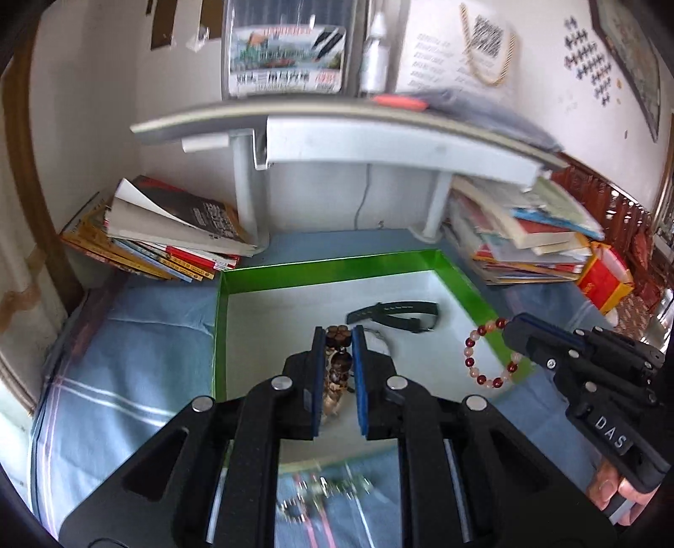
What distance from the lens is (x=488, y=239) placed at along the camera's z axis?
34.0cm

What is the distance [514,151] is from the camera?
0.573ft

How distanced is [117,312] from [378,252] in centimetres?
44.2

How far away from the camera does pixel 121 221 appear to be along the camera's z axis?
223mm

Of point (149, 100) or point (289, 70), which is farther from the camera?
point (149, 100)

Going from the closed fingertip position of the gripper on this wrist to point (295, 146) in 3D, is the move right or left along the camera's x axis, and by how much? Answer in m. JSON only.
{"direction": "left", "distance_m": 0.025}

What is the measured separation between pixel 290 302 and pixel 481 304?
220 mm

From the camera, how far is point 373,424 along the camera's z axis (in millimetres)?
64

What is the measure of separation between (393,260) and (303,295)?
117 mm

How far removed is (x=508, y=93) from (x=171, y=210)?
21.91 inches

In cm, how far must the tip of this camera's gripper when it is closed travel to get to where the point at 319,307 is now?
17.8

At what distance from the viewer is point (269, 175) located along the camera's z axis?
430 millimetres

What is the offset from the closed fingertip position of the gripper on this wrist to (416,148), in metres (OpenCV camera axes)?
(0.055, -0.116, 0.028)

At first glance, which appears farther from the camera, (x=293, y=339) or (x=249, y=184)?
(x=249, y=184)

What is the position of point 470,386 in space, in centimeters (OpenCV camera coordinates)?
(15.2, 13.5, 24.3)

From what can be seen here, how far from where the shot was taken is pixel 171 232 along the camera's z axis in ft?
0.928

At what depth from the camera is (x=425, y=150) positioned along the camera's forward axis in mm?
160

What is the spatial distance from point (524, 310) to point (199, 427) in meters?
0.441

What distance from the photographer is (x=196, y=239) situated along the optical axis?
1.017ft

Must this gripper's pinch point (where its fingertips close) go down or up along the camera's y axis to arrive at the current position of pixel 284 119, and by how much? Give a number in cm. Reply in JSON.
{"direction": "up", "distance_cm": 12.3}

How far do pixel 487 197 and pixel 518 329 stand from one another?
0.954ft

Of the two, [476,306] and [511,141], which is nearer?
[511,141]

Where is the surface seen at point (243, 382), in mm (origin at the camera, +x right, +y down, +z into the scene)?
(-85, 105, 210)

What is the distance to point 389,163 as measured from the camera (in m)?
0.164

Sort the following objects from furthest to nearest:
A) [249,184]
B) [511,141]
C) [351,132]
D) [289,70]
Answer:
[249,184] > [289,70] > [511,141] > [351,132]

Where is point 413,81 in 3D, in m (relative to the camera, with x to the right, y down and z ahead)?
(0.103, -0.249, 0.270)

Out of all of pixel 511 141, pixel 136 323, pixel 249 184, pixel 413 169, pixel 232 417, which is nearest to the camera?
pixel 232 417
